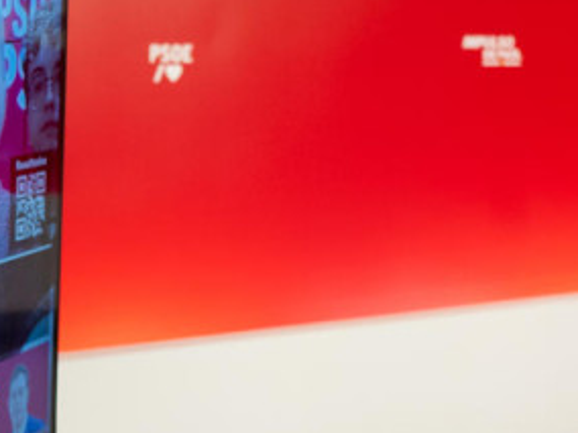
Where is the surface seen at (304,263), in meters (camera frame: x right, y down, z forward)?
(0.05, 0.16, 5.24)

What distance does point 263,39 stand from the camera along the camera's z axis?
5.01m

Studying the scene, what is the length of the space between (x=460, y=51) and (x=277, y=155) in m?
0.88

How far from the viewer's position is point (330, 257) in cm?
531

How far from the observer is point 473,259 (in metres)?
5.70

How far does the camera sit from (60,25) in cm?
269

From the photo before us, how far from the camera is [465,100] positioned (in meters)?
5.57

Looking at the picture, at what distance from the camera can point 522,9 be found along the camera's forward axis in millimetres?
5675

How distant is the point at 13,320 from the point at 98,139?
2.10 metres

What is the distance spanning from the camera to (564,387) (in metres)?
5.81

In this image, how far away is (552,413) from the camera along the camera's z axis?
5785 millimetres

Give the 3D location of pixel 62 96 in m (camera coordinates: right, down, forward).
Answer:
(-0.42, -0.22, 2.76)

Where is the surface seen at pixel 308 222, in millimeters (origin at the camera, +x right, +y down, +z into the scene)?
(67, 21, 5223)

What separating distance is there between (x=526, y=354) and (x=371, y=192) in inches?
35.3

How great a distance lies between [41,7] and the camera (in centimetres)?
261
